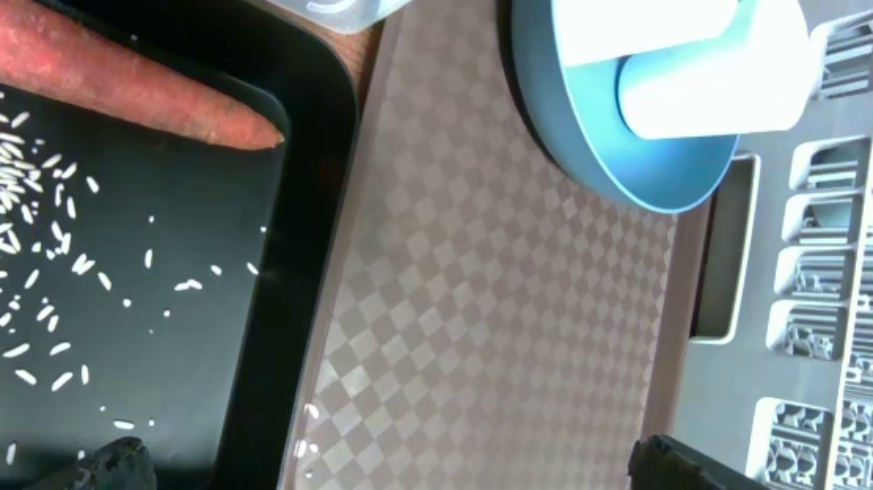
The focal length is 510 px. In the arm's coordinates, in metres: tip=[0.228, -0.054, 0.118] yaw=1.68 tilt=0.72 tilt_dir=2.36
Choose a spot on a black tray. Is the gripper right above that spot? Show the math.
Black tray: at (171, 377)
Where the gripper would land: (207, 362)
Error right in the picture ≈ -0.014 m
Error up in the picture ≈ -0.005 m
Picture right, in the arm's axes = (cos(yaw), sin(yaw)) = (cos(1.68), sin(1.68)) = (-0.109, 0.994)
Picture up, in the arm's axes = (-sin(yaw), cos(yaw)) = (-0.994, -0.109)
Move = error right × picture right + error up × picture up = -0.014 × (-0.109, 0.994) + (-0.005) × (-0.994, -0.109) = (0.006, -0.013) m
Target = tip + move = (0.228, -0.054) + (0.006, -0.013) = (0.234, -0.067) m
Distance to move = √(0.006² + (-0.013)²) = 0.014 m
Lined up (within 0.02 m)? 0.014 < 0.02, so yes
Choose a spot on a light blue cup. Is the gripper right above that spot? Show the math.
Light blue cup: at (660, 173)
Where the gripper would land: (207, 362)
Error right in the picture ≈ 0.277 m
Error up in the picture ≈ 0.101 m
Picture right, in the arm's axes = (cos(yaw), sin(yaw)) = (cos(1.68), sin(1.68)) = (-0.109, 0.994)
Picture up, in the arm's axes = (-sin(yaw), cos(yaw)) = (-0.994, -0.109)
Move = error right × picture right + error up × picture up = 0.277 × (-0.109, 0.994) + 0.101 × (-0.994, -0.109) = (-0.131, 0.264) m
Target = tip + move = (0.228, -0.054) + (-0.131, 0.264) = (0.097, 0.210) m
Distance to move = √((-0.131)² + 0.264²) = 0.295 m
Lined up (within 0.02 m)? 0.295 ≥ 0.02, so no
